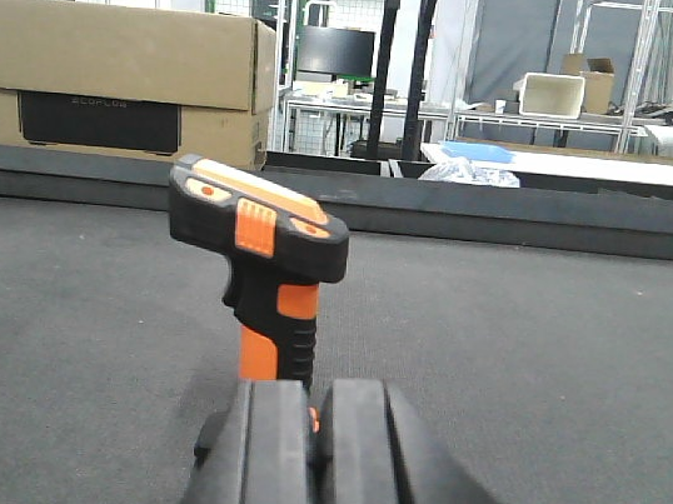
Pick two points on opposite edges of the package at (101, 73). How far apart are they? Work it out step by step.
True size ≈ 21.4 cm
Edges: (94, 152), (108, 5)
Size in the image = √((108 - 94)² + (152 - 5)²) = 148 px
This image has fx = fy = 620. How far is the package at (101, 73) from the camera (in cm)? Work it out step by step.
Depth = focal length · true size / size in the image = 620 · 21.4 / 148 = 89.6 cm
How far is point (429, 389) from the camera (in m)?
0.49
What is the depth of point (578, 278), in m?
0.79
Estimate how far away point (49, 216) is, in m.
0.88
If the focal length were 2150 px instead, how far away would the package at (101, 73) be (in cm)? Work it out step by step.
Depth = focal length · true size / size in the image = 2150 · 21.4 / 148 = 310.9 cm
